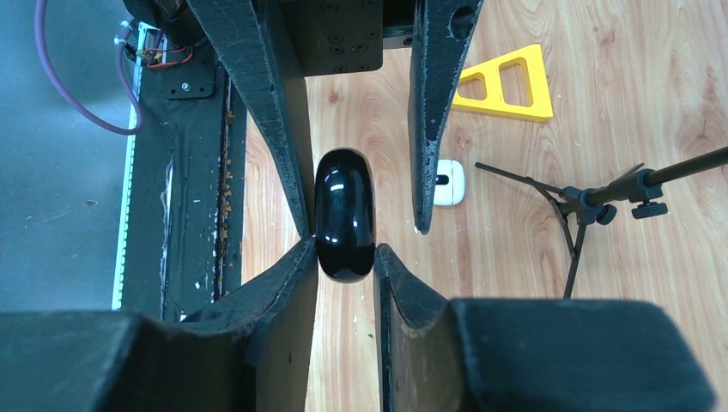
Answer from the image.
**Question:** How far apart sideways are the gripper tips and the white charging case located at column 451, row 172, and in what direction?
1: 0.109 meters to the right
2: 0.109 meters to the left
**Answer:** 1

**Question:** Quick check: fingertips to the white charging case, along the approach axis, how far?
1: 0.086 meters
2: 0.218 meters
3: 0.137 meters
**Answer:** 2

